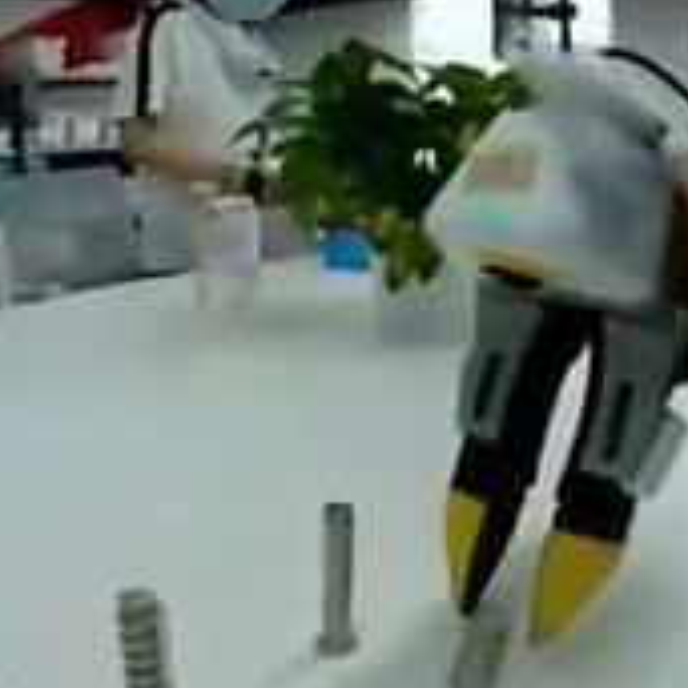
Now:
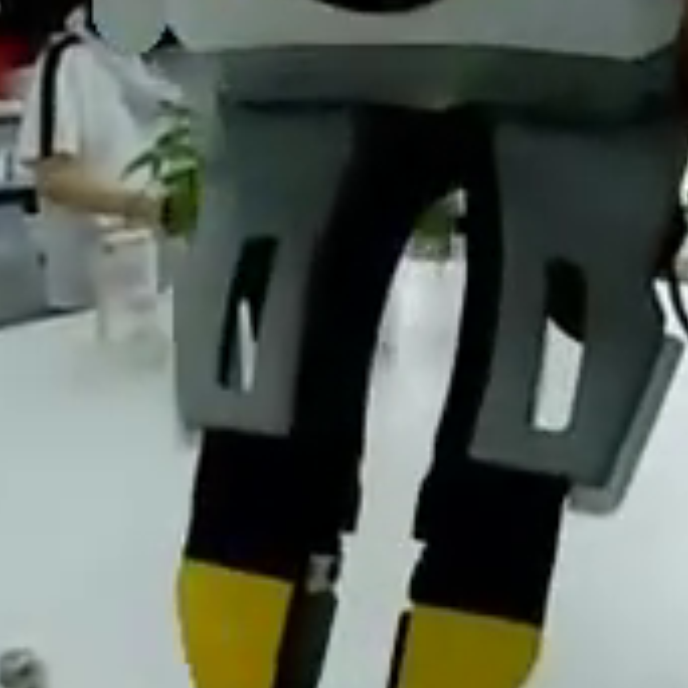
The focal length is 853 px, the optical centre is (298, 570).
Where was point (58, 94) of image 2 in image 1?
[154, 57]
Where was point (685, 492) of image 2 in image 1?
out of view
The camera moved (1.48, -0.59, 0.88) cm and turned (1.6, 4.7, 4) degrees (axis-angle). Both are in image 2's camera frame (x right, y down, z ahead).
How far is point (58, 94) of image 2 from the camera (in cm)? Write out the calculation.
Match in image 1: (154, 57)
Lens distortion: too large to triangulate
Depth ~ 145.1 cm
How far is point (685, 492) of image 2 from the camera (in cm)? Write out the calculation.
Match in image 1: out of view, so can't triangulate
Depth ~ 50.8 cm
